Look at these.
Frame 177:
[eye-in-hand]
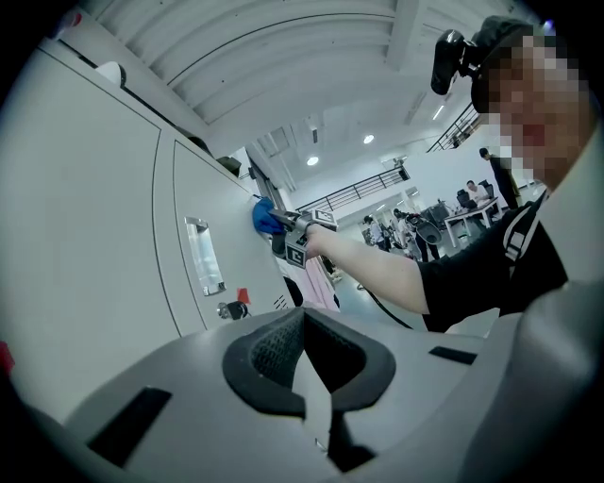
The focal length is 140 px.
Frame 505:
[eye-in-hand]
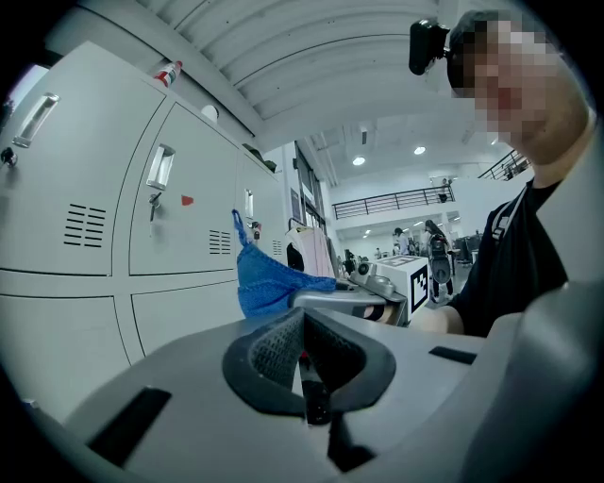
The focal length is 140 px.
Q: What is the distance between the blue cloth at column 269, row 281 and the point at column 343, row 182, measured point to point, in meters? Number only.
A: 6.07
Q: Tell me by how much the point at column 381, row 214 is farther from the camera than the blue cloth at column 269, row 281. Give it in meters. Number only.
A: 4.97
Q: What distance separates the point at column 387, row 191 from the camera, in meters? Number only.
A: 5.13
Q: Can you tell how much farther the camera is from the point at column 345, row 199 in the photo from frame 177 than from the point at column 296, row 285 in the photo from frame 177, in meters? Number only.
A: 4.85
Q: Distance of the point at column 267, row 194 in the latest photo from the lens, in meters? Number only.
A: 0.60
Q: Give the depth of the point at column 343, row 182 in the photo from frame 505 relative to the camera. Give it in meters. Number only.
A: 5.43
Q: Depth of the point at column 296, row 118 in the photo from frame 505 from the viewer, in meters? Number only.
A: 1.16
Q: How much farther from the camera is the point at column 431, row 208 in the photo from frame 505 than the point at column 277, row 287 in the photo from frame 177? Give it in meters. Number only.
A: 4.39
